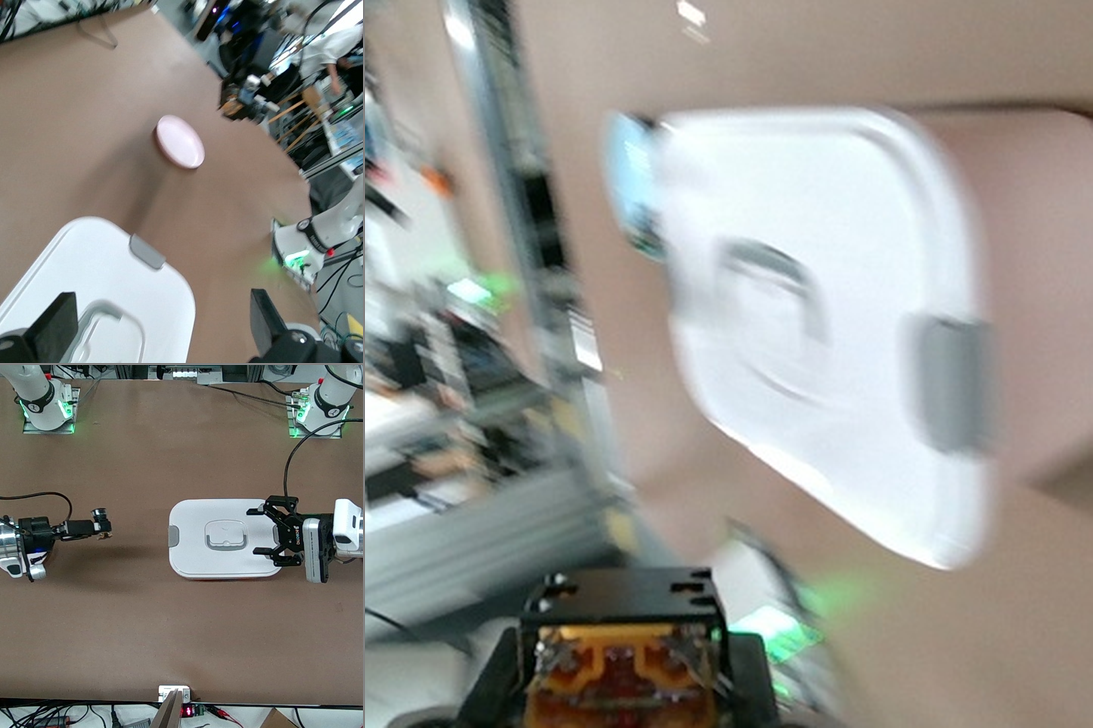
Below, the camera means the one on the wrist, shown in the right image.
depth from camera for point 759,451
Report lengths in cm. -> About 55.8 centimetres
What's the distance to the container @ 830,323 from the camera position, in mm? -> About 431 millimetres
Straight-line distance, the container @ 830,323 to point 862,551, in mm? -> About 432 millimetres
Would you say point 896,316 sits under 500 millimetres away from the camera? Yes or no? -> Yes
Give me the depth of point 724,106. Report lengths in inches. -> About 31.0 inches
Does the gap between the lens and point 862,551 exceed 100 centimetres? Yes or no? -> No
